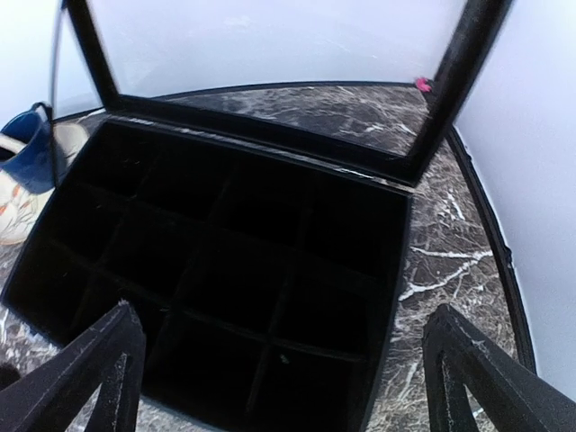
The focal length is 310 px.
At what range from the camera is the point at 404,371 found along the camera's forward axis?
0.265 meters

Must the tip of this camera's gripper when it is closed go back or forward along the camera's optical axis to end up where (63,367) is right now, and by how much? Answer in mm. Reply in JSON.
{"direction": "back", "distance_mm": 33}

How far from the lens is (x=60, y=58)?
346mm

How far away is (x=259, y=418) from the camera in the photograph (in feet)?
0.665

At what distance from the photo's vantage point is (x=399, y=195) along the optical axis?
0.269 meters

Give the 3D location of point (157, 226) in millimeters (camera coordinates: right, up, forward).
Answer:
(-117, -9, 279)

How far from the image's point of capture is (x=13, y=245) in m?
0.314

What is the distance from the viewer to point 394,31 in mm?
374

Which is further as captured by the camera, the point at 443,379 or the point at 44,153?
the point at 44,153

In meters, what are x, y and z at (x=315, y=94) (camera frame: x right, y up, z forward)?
(0.054, 0.181, 0.433)

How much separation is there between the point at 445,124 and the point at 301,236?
15.6 centimetres

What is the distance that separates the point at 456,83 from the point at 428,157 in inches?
2.87

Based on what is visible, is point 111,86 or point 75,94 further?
point 75,94

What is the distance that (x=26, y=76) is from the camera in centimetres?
34.9

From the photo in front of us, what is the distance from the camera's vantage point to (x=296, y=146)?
0.283 meters

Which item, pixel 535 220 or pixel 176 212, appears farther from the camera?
pixel 535 220

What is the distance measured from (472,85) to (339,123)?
239mm

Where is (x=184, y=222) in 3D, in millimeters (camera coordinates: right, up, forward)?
(-89, -5, 279)

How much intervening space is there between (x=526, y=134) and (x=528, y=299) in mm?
224

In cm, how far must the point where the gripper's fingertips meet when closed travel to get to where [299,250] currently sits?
18.8

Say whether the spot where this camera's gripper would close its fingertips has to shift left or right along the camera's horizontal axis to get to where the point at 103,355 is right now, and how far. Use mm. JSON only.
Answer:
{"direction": "left", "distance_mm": 43}

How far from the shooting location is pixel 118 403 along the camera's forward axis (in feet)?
0.212

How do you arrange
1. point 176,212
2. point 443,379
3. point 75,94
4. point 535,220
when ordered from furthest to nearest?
point 75,94 > point 535,220 > point 176,212 > point 443,379

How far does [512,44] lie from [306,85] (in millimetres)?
326

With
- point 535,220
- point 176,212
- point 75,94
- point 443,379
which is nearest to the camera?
point 443,379

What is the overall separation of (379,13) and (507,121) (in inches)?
9.54

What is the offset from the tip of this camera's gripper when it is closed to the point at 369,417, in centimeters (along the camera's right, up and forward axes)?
(6.5, -11.6, 10.5)
